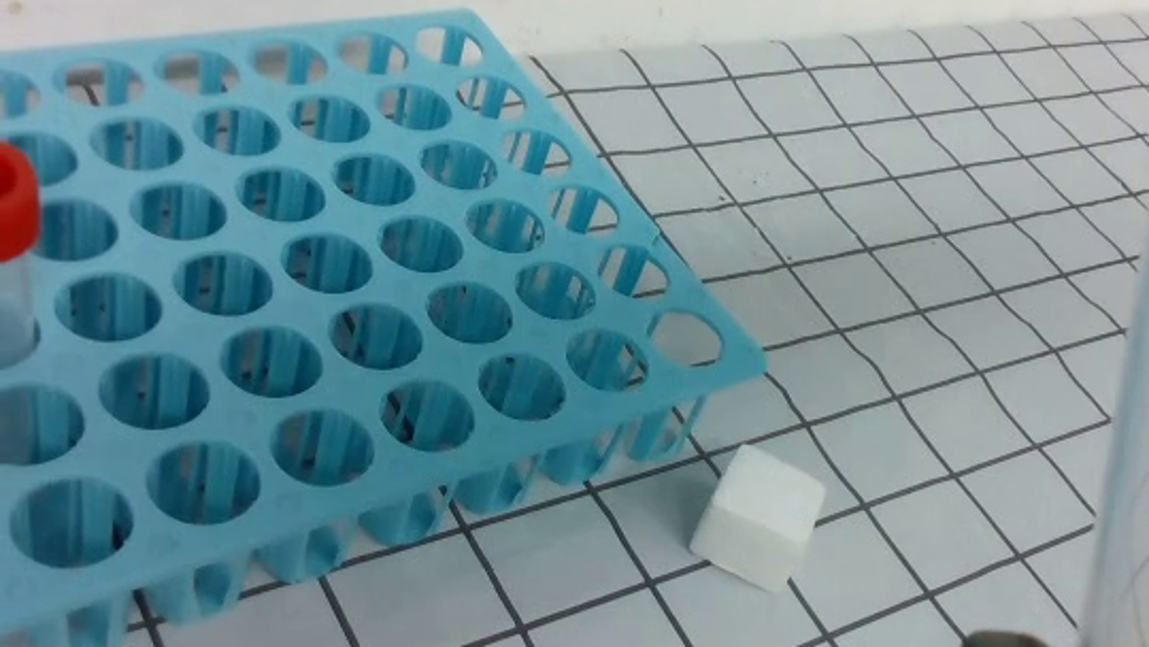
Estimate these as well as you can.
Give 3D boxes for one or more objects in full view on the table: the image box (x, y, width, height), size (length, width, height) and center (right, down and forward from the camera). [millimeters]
white cube: [689, 445, 137, 145]; [35, 32, 28]; [61, 68, 435] mm

